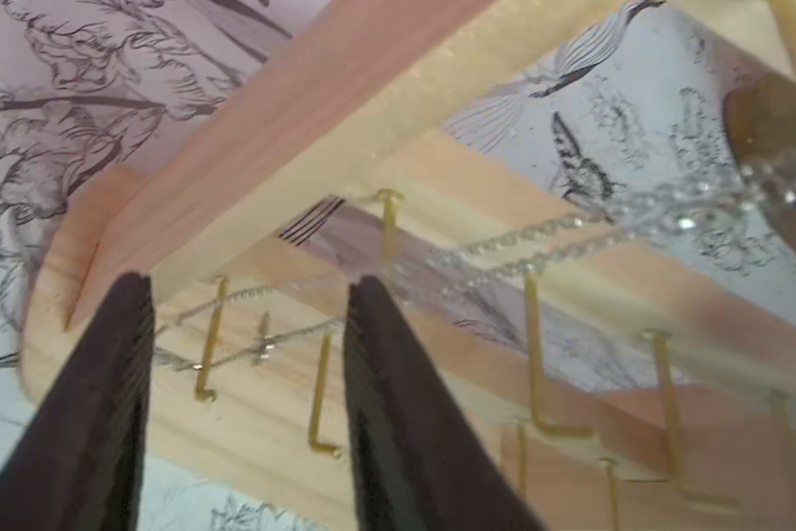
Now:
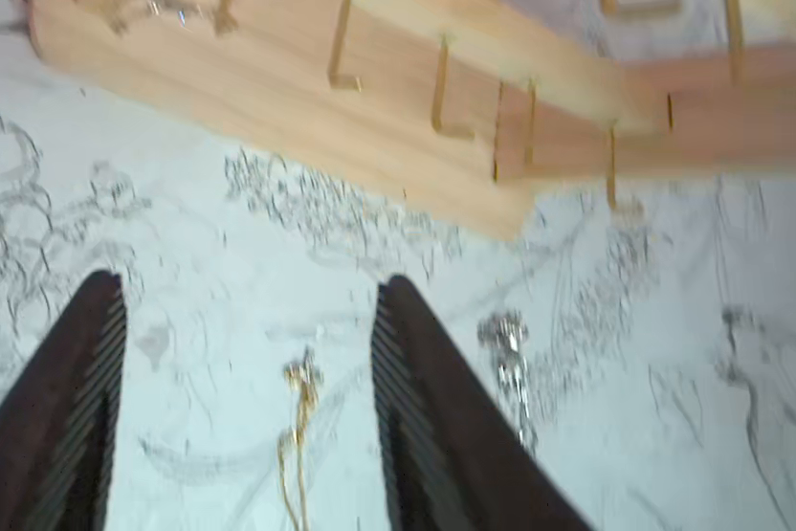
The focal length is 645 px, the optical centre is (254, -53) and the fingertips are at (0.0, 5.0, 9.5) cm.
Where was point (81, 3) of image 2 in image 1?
[71, 333]
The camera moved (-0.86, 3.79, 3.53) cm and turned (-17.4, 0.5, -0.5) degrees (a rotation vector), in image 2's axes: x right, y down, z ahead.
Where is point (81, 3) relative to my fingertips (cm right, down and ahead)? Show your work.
Same point in image 1: (71, 333)
Lens distortion: small, but non-square pixels can throw off triangulation
Depth ≈ 23.5 cm
Right of the camera = (x − centre x) × depth ÷ focal length = (81 − 254) × 23.5 ÷ 645 = -6.3 cm
Down from the camera = (y − centre y) × depth ÷ focal length = (3 − (-53)) × 23.5 ÷ 645 = 2.0 cm
Offset = (right, down, depth) − fingertips = (-6.3, 2.0, 23.5) − (0.0, 5.0, 9.5) = (-6.3, -3.0, 14.0) cm
Between the fingers? no
